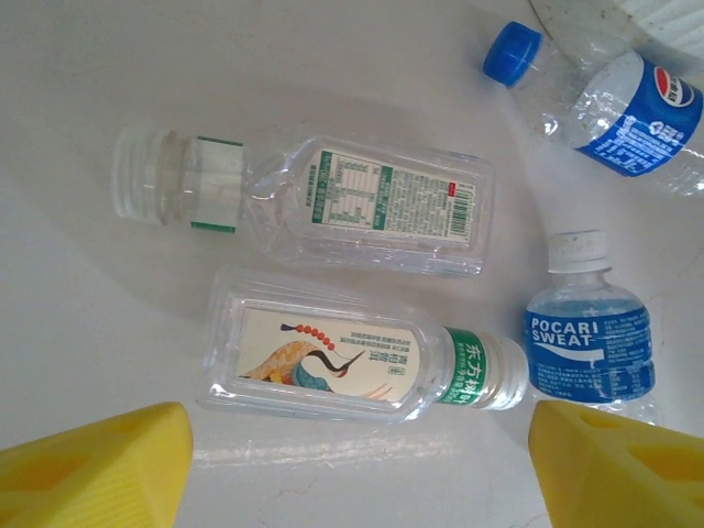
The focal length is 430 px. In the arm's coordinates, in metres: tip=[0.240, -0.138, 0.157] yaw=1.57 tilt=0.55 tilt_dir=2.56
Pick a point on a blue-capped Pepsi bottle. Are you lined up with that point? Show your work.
Blue-capped Pepsi bottle: at (616, 105)
Spot straight below the gripper: (294, 355)
Error right in the picture ≈ 0.174 m
Error up in the picture ≈ 0.117 m
Picture right, in the arm's axes = (cos(yaw), sin(yaw)) = (cos(1.57), sin(1.57)) = (0.001, 1.000)
Picture up, in the arm's axes = (-sin(yaw), cos(yaw)) = (-1.000, 0.001)
Move = error right × picture right + error up × picture up = 0.174 × (0.001, 1.000) + 0.117 × (-1.000, 0.001) = (-0.117, 0.174) m
Target = tip + move = (0.240, -0.138) + (-0.117, 0.174) = (0.123, 0.036) m
Length of the move = √((-0.117)² + 0.174²) = 0.210 m
Lined up (within 0.02 m)? 0.210 ≥ 0.02, so no
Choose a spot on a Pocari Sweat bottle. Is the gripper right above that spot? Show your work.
Pocari Sweat bottle: at (589, 336)
Spot straight below the gripper: (294, 355)
Error right in the picture ≈ 0.151 m
Error up in the picture ≈ -0.003 m
Picture right, in the arm's axes = (cos(yaw), sin(yaw)) = (cos(1.57), sin(1.57)) = (0.001, 1.000)
Picture up, in the arm's axes = (-sin(yaw), cos(yaw)) = (-1.000, 0.001)
Move = error right × picture right + error up × picture up = 0.151 × (0.001, 1.000) + (-0.003) × (-1.000, 0.001) = (0.003, 0.151) m
Target = tip + move = (0.240, -0.138) + (0.003, 0.151) = (0.243, 0.013) m
Length of the move = √(0.003² + 0.151²) = 0.151 m
Lined up (within 0.02 m)? 0.151 ≥ 0.02, so no
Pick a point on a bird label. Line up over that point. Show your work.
Bird label: at (331, 369)
Spot straight below the gripper: (294, 355)
Error right in the picture ≈ 0.015 m
Error up in the picture ≈ -0.007 m
Picture right, in the arm's axes = (cos(yaw), sin(yaw)) = (cos(1.57), sin(1.57)) = (0.001, 1.000)
Picture up, in the arm's axes = (-sin(yaw), cos(yaw)) = (-1.000, 0.001)
Move = error right × picture right + error up × picture up = 0.015 × (0.001, 1.000) + (-0.007) × (-1.000, 0.001) = (0.007, 0.015) m
Target = tip + move = (0.240, -0.138) + (0.007, 0.015) = (0.247, -0.123) m
Length of the move = √(0.007² + 0.015²) = 0.017 m
Lined up already (within 0.02 m)? 0.017 < 0.02, so yes
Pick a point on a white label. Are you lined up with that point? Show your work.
White label: at (331, 198)
Spot straight below the gripper: (294, 355)
Error right in the picture ≈ 0.016 m
Error up in the picture ≈ 0.061 m
Picture right, in the arm's axes = (cos(yaw), sin(yaw)) = (cos(1.57), sin(1.57)) = (0.001, 1.000)
Picture up, in the arm's axes = (-sin(yaw), cos(yaw)) = (-1.000, 0.001)
Move = error right × picture right + error up × picture up = 0.016 × (0.001, 1.000) + 0.061 × (-1.000, 0.001) = (-0.061, 0.016) m
Target = tip + move = (0.240, -0.138) + (-0.061, 0.016) = (0.179, -0.122) m
Length of the move = √((-0.061)² + 0.016²) = 0.063 m
Lined up (within 0.02 m)? 0.063 ≥ 0.02, so no
